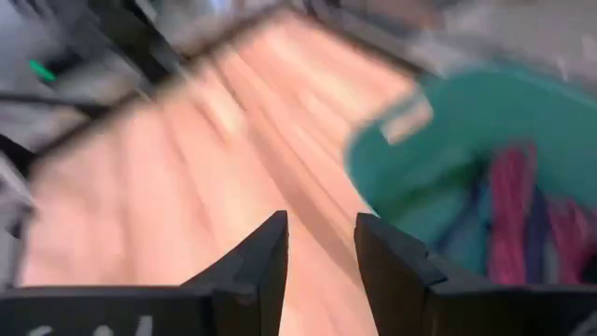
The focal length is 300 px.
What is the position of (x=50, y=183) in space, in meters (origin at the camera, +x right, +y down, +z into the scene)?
(-0.528, 0.029, 0.641)

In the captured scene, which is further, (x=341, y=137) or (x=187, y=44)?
(x=187, y=44)

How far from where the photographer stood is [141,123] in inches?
25.94

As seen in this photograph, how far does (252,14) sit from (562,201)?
735 millimetres

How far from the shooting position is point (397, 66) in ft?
1.634

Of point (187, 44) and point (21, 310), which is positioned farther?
point (187, 44)

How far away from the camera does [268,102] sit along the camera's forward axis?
0.554 meters

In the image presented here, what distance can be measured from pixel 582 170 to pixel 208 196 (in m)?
0.441

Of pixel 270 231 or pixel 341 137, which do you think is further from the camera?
pixel 341 137

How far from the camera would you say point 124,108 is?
72.2 cm

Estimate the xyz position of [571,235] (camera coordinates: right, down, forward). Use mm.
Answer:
(246, 59, 269)

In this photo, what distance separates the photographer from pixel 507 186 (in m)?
0.295

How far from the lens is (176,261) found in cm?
41.8

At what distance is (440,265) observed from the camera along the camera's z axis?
0.067 m

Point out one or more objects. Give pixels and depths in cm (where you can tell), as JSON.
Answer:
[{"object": "cables", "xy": [522, 219]}, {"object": "bin", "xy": [409, 187], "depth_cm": 36.2}]

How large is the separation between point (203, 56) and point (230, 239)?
20.39 inches

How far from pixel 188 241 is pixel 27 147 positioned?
552mm

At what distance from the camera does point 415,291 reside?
64mm
